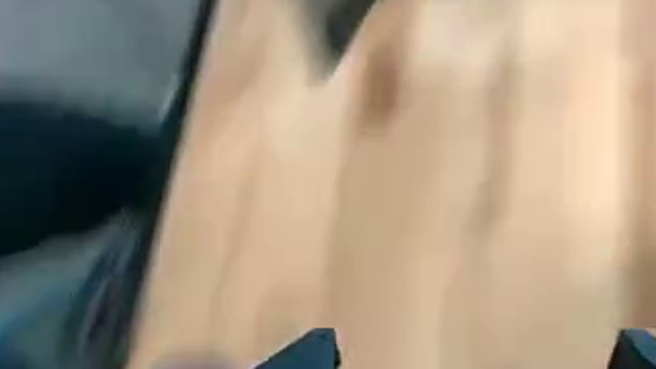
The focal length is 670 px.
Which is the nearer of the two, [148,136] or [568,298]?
[568,298]

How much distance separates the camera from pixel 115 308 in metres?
0.56

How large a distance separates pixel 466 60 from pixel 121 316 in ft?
1.13

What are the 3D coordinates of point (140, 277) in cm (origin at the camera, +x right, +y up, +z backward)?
(-14.9, -7.7, -56.1)

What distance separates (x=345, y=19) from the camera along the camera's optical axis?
37.5cm

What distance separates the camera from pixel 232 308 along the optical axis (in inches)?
20.50

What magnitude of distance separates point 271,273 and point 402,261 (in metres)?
0.10

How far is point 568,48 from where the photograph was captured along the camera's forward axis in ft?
1.66

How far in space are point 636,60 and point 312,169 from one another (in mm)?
264

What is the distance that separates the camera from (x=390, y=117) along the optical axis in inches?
21.10

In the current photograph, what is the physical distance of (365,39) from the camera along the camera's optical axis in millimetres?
573

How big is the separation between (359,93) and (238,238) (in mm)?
153

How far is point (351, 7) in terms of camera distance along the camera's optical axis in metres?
0.37

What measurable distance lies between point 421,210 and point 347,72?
0.463 ft

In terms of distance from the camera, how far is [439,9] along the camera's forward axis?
0.56 meters

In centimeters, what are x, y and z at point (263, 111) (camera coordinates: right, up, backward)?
(-5.1, 6.0, -58.2)

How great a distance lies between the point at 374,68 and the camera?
55.9cm

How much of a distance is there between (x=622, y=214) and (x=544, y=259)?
0.06m

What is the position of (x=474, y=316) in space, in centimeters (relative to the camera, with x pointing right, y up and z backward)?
(10.3, -9.3, -45.2)
